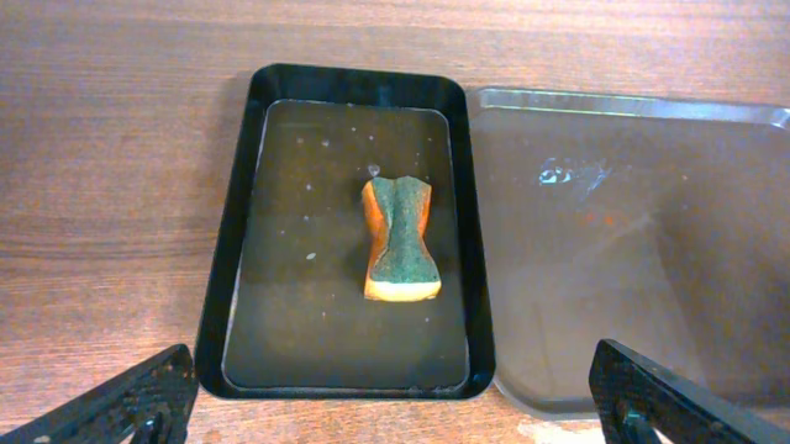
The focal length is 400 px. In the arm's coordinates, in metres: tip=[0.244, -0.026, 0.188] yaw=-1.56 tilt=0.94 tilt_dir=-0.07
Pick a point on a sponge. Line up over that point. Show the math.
Sponge: pixel (401, 279)
Where the gripper would land: (363, 406)
Offset right in the image ≈ 0.022 m
Offset up in the image ≈ 0.082 m
Image right, in the arm's axes = (cos(yaw), sin(yaw)) = (cos(-1.56), sin(-1.56)) = (0.011, -1.000)
Image up, in the arm's axes = (-sin(yaw), cos(yaw)) = (1.000, 0.011)
Move = offset right * image right + offset up * image up = 0.022 * (0.011, -1.000) + 0.082 * (1.000, 0.011) = (0.082, -0.021) m
Target = tip + move = (0.244, -0.026) + (0.082, -0.021) = (0.326, -0.047) m
Length of the move = sqrt(0.082^2 + (-0.021)^2) = 0.085 m
Lined up to begin with (within 0.02 m)? 0.085 >= 0.02, so no
